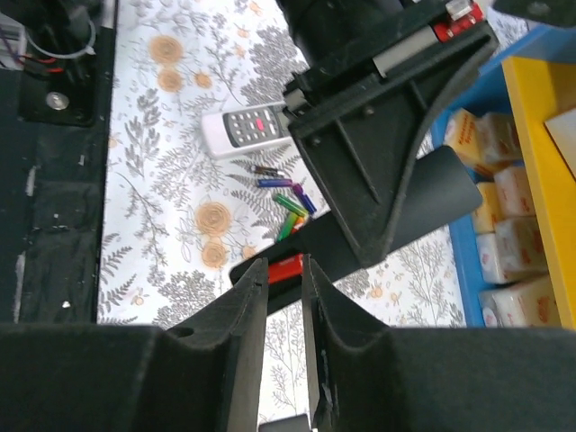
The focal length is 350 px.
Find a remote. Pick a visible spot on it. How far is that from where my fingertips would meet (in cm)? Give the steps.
Where the fingertips would meet: at (285, 265), depth ≈ 14.9 cm
Remote: at (253, 128), depth ≈ 42.4 cm
Ahead = object depth - fingertip depth = 42.4 - 14.9 = 27.5 cm
Right of the fingertips ≈ -4.1 cm
Down from the fingertips ≈ -12.9 cm
Distance = √(ahead² + right² + down²) = √(27.5² + (-4.1)² + (-12.9)²) = 30.7 cm
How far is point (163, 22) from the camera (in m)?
0.43
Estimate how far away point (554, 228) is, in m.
0.38
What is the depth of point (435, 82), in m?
0.17
